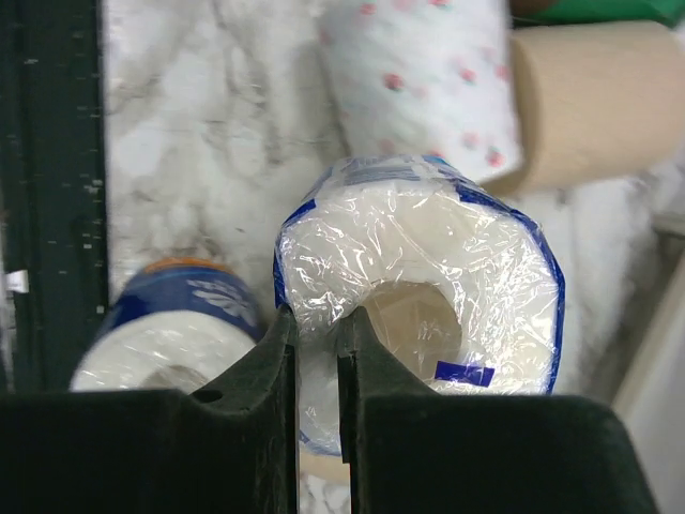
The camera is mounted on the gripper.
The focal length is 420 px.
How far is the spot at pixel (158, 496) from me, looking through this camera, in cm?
Around 3.0 cm
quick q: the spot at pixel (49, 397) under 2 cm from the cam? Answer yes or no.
No
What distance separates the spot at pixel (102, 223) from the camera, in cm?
Around 29.2 cm
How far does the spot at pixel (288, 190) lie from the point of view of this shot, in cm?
Around 31.9 cm
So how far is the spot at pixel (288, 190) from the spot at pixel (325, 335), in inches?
Around 8.8 in
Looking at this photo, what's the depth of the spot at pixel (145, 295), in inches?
Around 9.7 in
